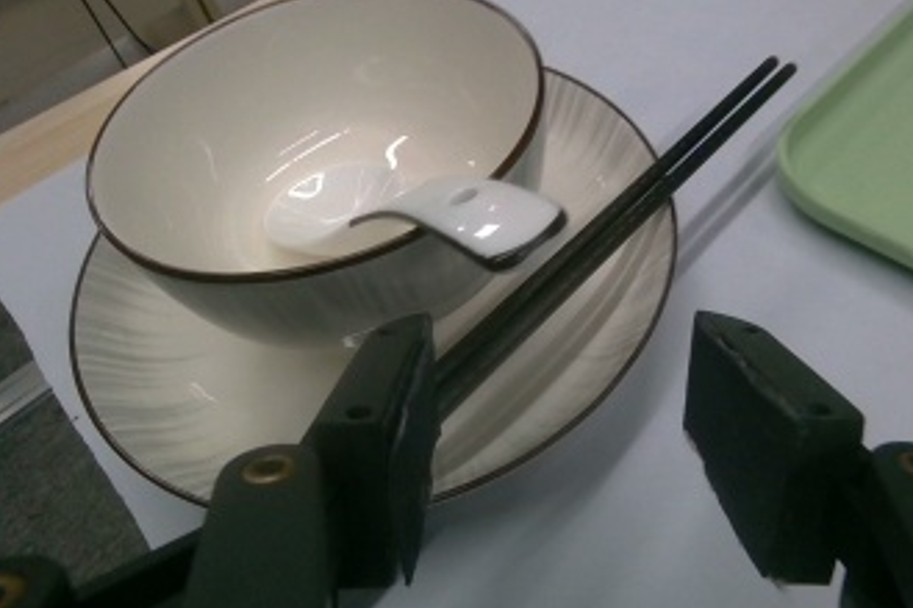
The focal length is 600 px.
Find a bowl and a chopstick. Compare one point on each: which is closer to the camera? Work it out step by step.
Bowl: at (351, 93), depth ~ 19.2 cm
Chopstick: at (489, 342), depth ~ 15.0 cm
Compare the depths: 15.0 < 19.2
Closer to the camera: chopstick
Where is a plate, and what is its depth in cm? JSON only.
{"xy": [195, 395], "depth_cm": 17.9}
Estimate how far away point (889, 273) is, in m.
0.192
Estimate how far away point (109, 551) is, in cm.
81.7
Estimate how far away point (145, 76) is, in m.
0.168
